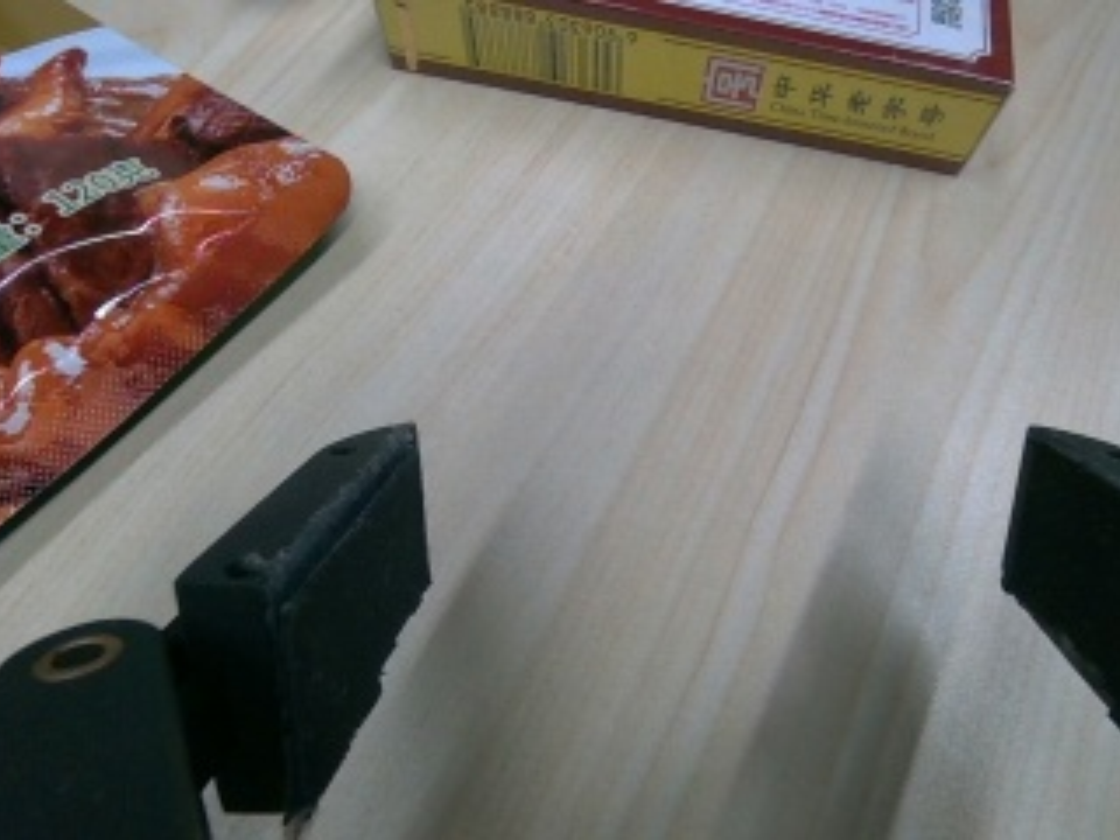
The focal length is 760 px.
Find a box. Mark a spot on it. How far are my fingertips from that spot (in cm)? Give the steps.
Where the fingertips would meet: at (716, 470), depth ≈ 11.4 cm
Box: at (733, 54), depth ≈ 14.3 cm
Forward = object depth − fingertip depth = 14.3 − 11.4 = 2.9 cm
Right of the fingertips ≈ 0.6 cm
Down from the fingertips ≈ -7.7 cm
Straight-line distance = √(forward² + right² + down²) = √(2.9² + 0.6² + (-7.7)²) = 8.2 cm
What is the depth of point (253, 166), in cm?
13.6
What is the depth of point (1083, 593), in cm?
8.1
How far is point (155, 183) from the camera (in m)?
0.132
